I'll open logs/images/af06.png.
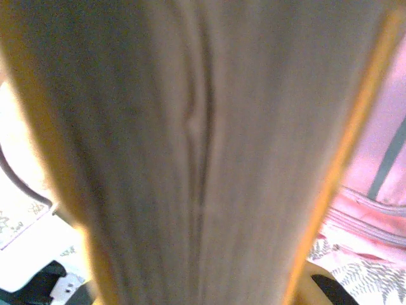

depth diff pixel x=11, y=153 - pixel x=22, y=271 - 29.7 cm
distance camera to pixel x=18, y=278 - 34.6 cm
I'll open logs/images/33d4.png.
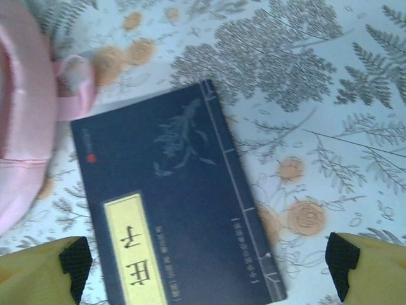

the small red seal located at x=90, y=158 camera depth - 21.0 cm
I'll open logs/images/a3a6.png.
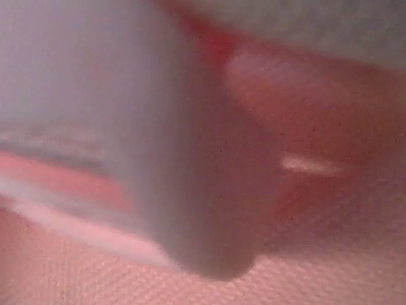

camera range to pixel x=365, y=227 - 6.4 cm
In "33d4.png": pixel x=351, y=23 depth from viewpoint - 20.5 cm
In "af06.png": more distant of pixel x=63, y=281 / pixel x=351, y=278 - Pixel x=63, y=281
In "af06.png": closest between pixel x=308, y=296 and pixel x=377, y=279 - Pixel x=308, y=296
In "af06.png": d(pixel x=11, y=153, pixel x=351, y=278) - 78.4 cm
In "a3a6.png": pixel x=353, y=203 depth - 6.6 cm
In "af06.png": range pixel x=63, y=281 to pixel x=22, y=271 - 9.1 cm
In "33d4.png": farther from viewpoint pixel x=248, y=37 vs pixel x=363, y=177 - Pixel x=248, y=37
